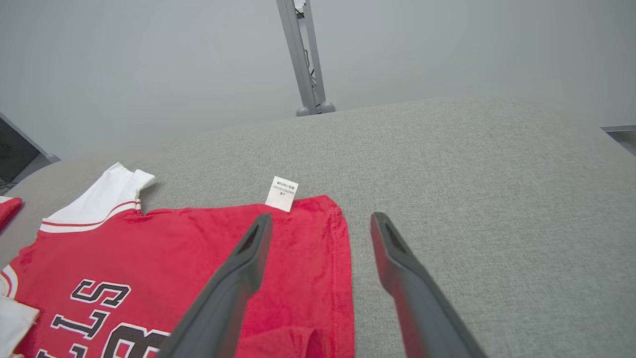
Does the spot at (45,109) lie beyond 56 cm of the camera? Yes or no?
yes
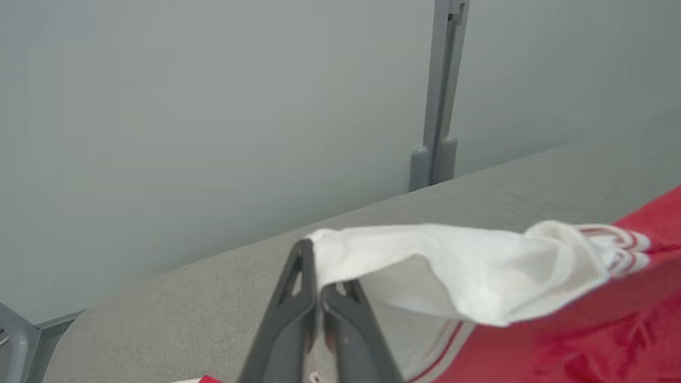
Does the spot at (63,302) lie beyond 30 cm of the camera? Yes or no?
yes
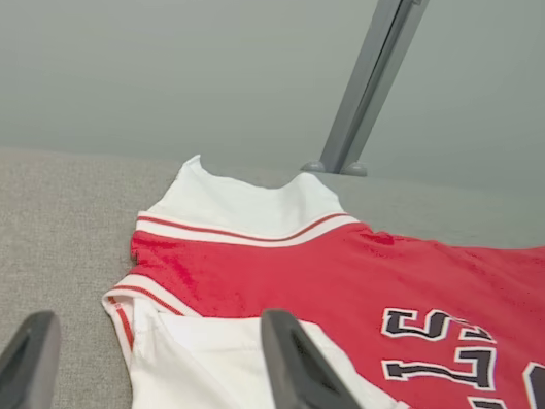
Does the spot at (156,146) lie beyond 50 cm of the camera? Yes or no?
yes
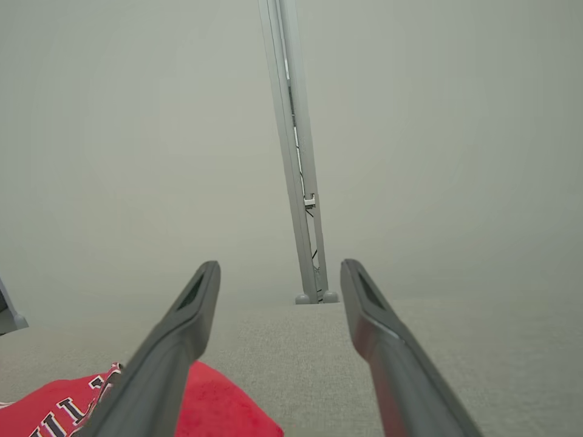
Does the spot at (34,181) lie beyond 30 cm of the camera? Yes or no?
yes
